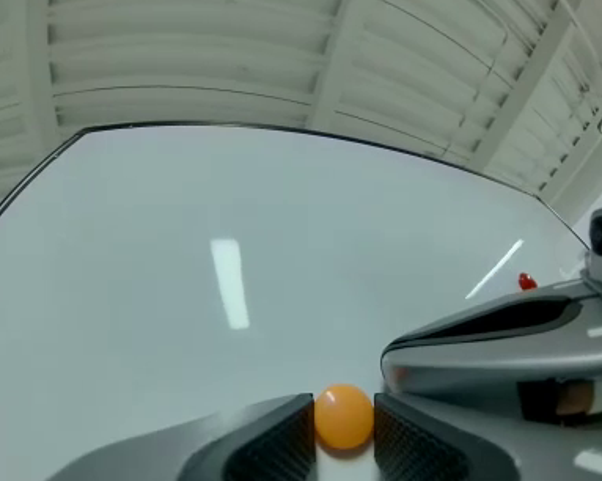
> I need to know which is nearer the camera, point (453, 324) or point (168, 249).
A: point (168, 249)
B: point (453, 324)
B: point (453, 324)
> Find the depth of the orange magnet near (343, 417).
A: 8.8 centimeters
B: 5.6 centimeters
A: 8.8 centimeters
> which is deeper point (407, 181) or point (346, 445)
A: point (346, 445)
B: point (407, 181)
B: point (407, 181)
